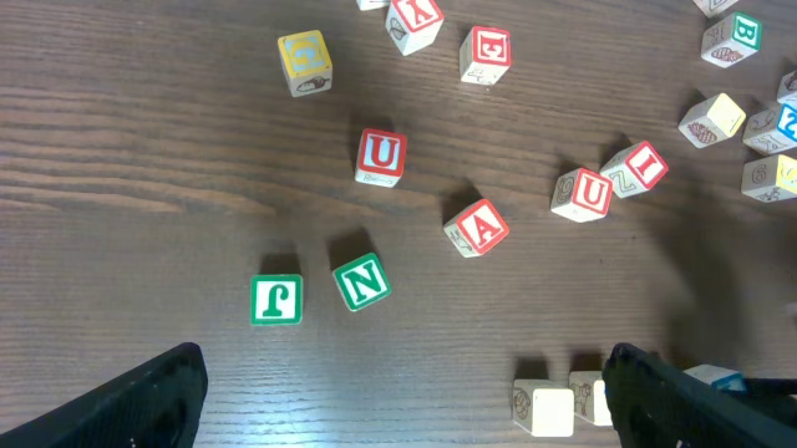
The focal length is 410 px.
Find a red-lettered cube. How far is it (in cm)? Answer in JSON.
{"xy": [477, 229], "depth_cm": 28.0}
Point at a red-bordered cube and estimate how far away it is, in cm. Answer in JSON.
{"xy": [382, 144], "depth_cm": 27.5}
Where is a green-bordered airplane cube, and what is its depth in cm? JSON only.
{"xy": [361, 279], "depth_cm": 25.9}
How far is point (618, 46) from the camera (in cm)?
36.4
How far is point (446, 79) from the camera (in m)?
0.327
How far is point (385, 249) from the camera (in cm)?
29.7
